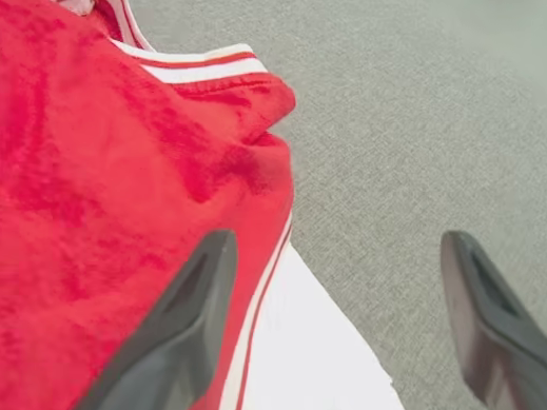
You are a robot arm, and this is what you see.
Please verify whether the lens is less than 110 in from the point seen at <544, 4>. yes
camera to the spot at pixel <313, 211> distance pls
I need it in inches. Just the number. 10.0
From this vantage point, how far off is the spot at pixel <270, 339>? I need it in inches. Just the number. 7.5
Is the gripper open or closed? The gripper is open, with a wide gap between its two fingers.
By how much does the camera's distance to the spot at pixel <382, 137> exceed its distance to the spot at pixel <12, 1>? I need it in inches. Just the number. 4.5
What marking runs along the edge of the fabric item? Its edge has white bands with a thin red stripe.
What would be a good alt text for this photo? A red garment with white-striped trim lies on a grey textured surface beside a plain white area, with two gripper fingers in the foreground.
